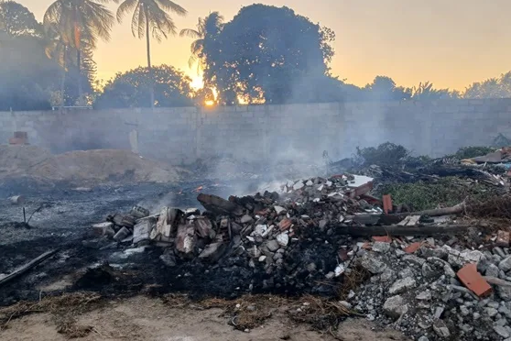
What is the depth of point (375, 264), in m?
4.711
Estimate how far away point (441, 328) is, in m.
3.707
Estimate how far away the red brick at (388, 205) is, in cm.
652.0
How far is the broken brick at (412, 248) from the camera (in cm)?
487.1
